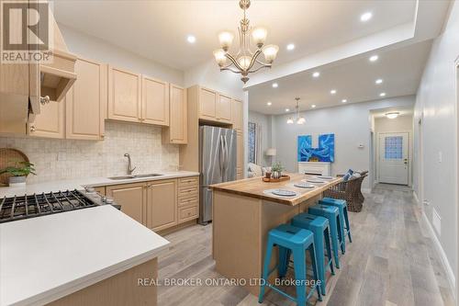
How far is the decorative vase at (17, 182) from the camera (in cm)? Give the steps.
Edge pixels: (8, 181), (26, 181)
Real size ≈ 18.9 cm
Size in the image = 26 - 8 = 18 px
Focal length ≈ 200 px
Distance = focal length × real size / size in the image = 200 × 18.9 / 18 = 210.0 cm
